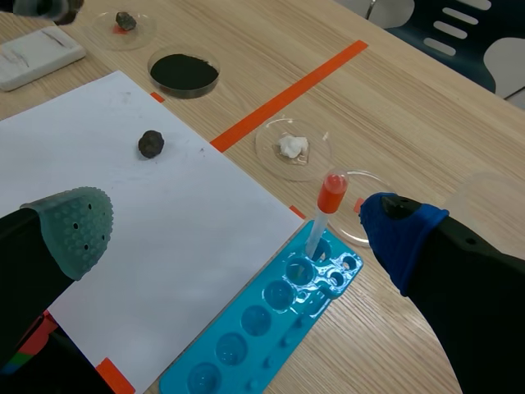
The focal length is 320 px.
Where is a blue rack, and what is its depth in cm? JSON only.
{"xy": [246, 336], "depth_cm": 24.9}
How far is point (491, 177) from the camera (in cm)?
39.5
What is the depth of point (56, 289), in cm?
8.9
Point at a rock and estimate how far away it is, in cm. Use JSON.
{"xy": [151, 144], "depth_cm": 32.7}
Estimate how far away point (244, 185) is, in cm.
33.8
